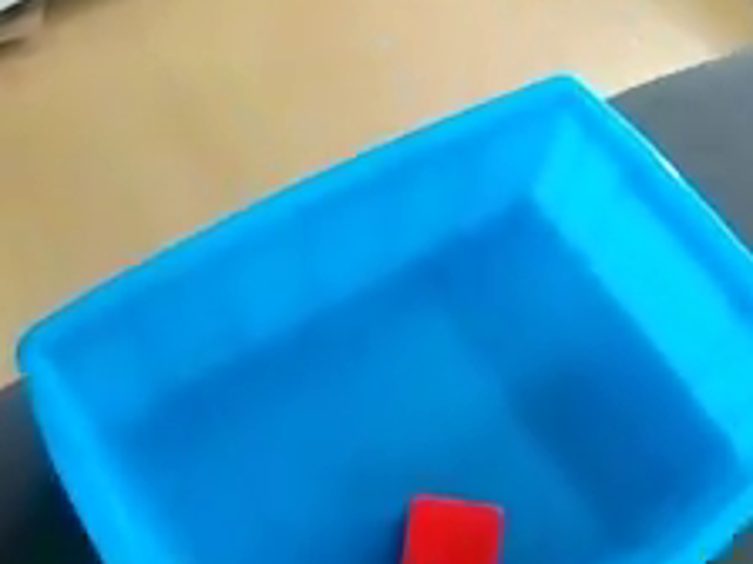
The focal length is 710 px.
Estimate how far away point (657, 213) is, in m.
0.254
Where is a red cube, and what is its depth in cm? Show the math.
Pixel: (455, 542)
Edges: (400, 540), (500, 552)
Apparent size = √((500 - 400)² + (552 - 540)²) = 101 px
Physical size ≈ 3.2 cm
Depth = focal length · physical size / apparent size = 710 · 3.2 / 101 = 22.5 cm
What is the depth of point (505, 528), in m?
0.252
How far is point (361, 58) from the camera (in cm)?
134.3
